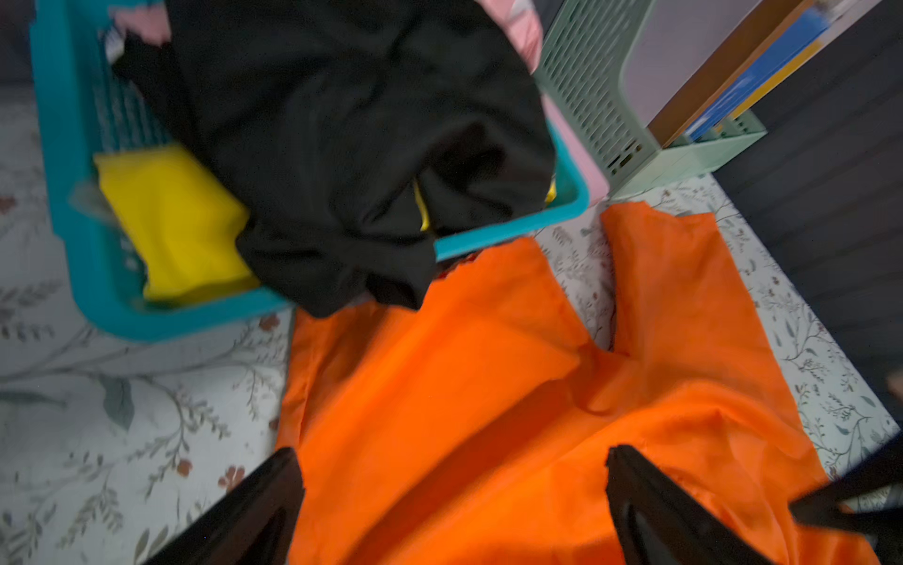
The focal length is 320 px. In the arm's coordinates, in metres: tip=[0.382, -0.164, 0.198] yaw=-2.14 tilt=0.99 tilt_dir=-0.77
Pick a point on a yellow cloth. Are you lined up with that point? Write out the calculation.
Yellow cloth: pixel (170, 219)
Spot straight below the gripper: (384, 461)
Offset right in the image ≈ -0.130 m
Offset up in the image ≈ 0.102 m
Image right, in the arm's axes = (cos(yaw), sin(yaw)) = (cos(-2.14), sin(-2.14)) = (-0.539, -0.842)
Image up, in the arm's axes = (-sin(yaw), cos(yaw)) = (0.842, -0.539)
Move = offset right * image right + offset up * image up = -0.130 * (-0.539, -0.842) + 0.102 * (0.842, -0.539) = (0.156, 0.054) m
Goal = tip + move = (0.382, -0.164) + (0.156, 0.054) = (0.538, -0.110) m
Distance to move = sqrt(0.156^2 + 0.054^2) = 0.165 m
Lined up (within 0.02 m)? 0.165 >= 0.02, so no
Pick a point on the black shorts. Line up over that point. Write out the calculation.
Black shorts: pixel (342, 147)
Spot straight below the gripper: (384, 461)
Offset right in the image ≈ -0.052 m
Offset up in the image ≈ 0.131 m
Image right, in the arm's axes = (cos(yaw), sin(yaw)) = (cos(-2.14), sin(-2.14)) = (-0.539, -0.842)
Image up, in the arm's axes = (-sin(yaw), cos(yaw)) = (0.842, -0.539)
Move = offset right * image right + offset up * image up = -0.052 * (-0.539, -0.842) + 0.131 * (0.842, -0.539) = (0.138, -0.027) m
Goal = tip + move = (0.382, -0.164) + (0.138, -0.027) = (0.520, -0.191) m
Distance to move = sqrt(0.138^2 + (-0.027)^2) = 0.141 m
Already lined up (within 0.02 m)? 0.141 >= 0.02, so no
